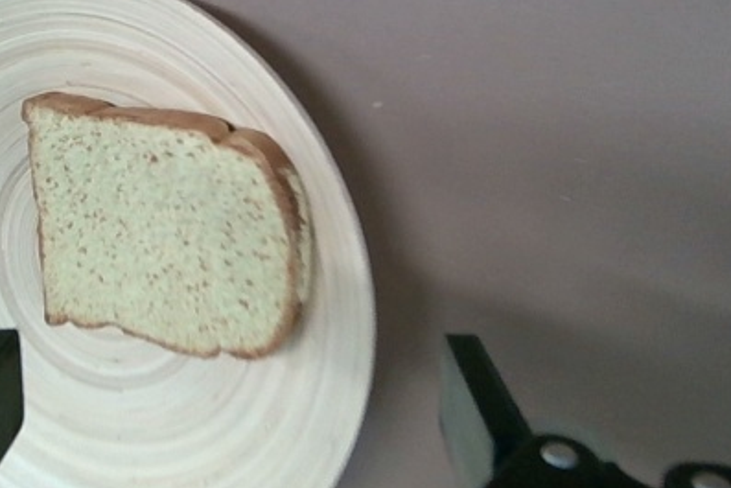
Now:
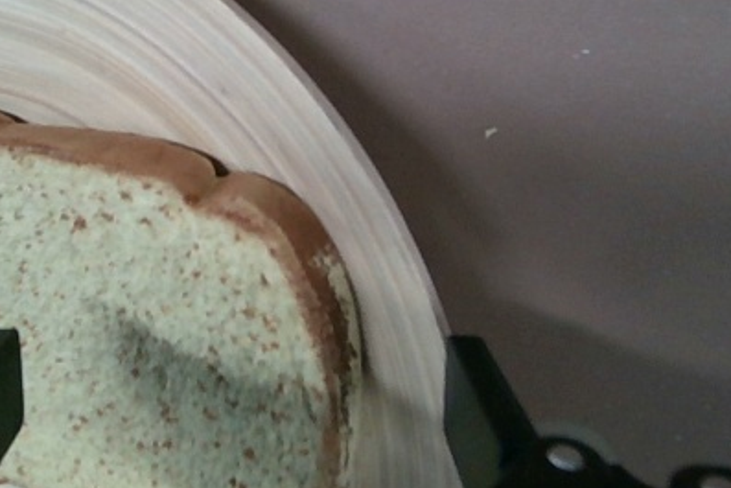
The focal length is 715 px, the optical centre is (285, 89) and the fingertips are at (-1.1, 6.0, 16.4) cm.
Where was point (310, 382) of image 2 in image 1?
[279, 235]
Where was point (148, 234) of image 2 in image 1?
[192, 162]
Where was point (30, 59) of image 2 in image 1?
[120, 69]
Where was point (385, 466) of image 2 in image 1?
[327, 302]
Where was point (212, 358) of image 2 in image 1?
[228, 229]
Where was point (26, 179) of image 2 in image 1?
[122, 136]
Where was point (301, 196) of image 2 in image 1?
[275, 140]
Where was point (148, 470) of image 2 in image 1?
[193, 302]
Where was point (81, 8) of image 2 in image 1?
[151, 39]
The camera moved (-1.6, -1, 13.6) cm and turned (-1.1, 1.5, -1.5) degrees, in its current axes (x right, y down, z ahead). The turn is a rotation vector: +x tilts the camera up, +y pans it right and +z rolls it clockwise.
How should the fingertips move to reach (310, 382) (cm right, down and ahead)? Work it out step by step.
Same point in image 1: (279, 235)
Lens distortion: small
With the camera's turn undone = (279, 235) rotated by (1.1, -1.5, 1.5) degrees = (257, 220)
Disparity in y = 220 - 382 = -162 px
Pixels from centre = 220 - 89 = 131 px
Depth = (focal length * move down - pixels from centre * move ahead) / disparity = (715 * (-1) - 131 * 13.6) / (-162) = (-715 - 1781.6) / (-162) = -2496.6 / (-162) = 15.4 cm
Right of the camera = (x - centre x) * depth / focal length = (310 - 285) * 15.4 / 715 = 0.5 cm
Down from the camera = (y - centre y) * depth / focal length = (382 - 89) * 15.4 / 715 = 6.3 cm
From the fingertips = (right, down, depth) - fingertips = (0.5, 6.3, 15.4) - (-1.1, 6.0, 16.4) = (1.6, 0.3, -1.0) cm
Would the fingertips close on that exact spot? yes
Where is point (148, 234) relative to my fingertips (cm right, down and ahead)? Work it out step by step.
Same point in image 1: (192, 162)
Lens distortion: small
With the camera's turn undone = (192, 162) rotated by (1.1, -1.5, 1.5) degrees = (171, 146)
Disparity in y = 146 - 234 = -88 px
Pixels from centre = 146 - 89 = 57 px
Depth = (focal length * move down - pixels from centre * move ahead) / disparity = (715 * (-1) - 57 * 13.6) / (-88) = (-715 - 775.2) / (-88) = -1490.2 / (-88) = 16.9 cm
Right of the camera = (x - centre x) * depth / focal length = (148 - 285) * 16.9 / 715 = -3.2 cm
Down from the camera = (y - centre y) * depth / focal length = (234 - 89) * 16.9 / 715 = 3.4 cm
From the fingertips = (right, down, depth) - fingertips = (-3.2, 3.4, 16.9) - (-1.1, 6.0, 16.4) = (-2.1, -2.6, 0.5) cm
Would the fingertips close on that exact spot? no
